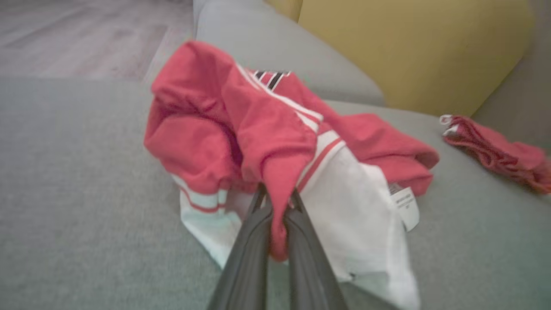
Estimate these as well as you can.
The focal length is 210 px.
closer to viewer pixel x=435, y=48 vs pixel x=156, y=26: Pixel x=435, y=48.
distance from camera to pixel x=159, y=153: 13cm.
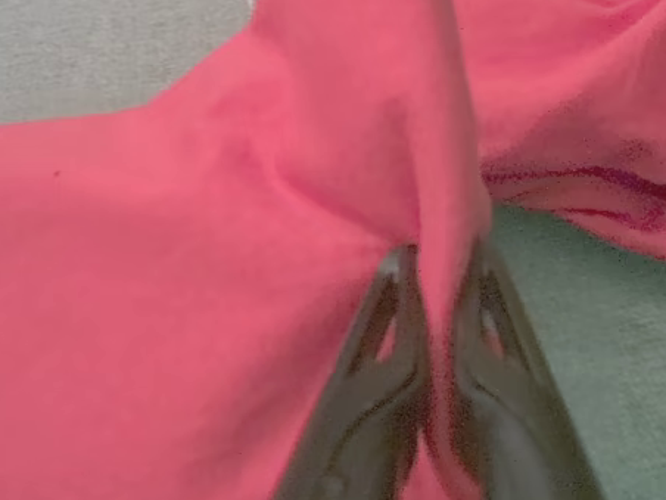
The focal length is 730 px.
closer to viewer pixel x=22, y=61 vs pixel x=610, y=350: Pixel x=610, y=350.
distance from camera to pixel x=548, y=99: 16cm.
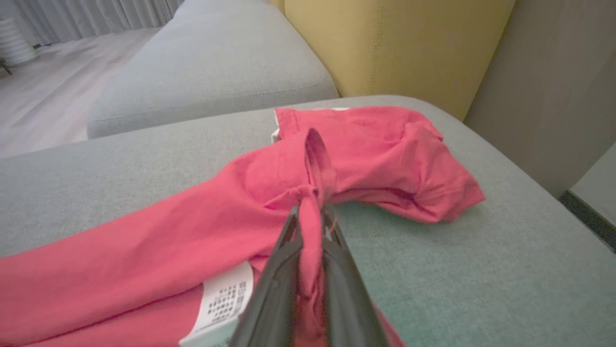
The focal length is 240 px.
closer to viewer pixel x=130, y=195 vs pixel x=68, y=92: Pixel x=130, y=195.
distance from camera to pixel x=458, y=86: 52cm.
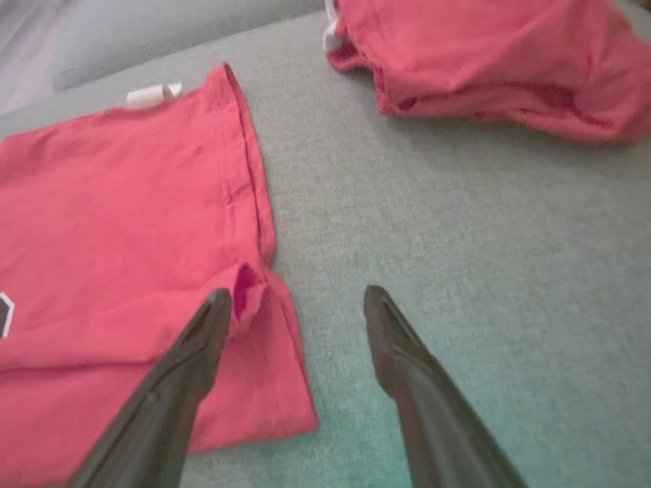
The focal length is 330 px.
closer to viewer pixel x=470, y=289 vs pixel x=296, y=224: Pixel x=470, y=289.
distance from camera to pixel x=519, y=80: 17cm.
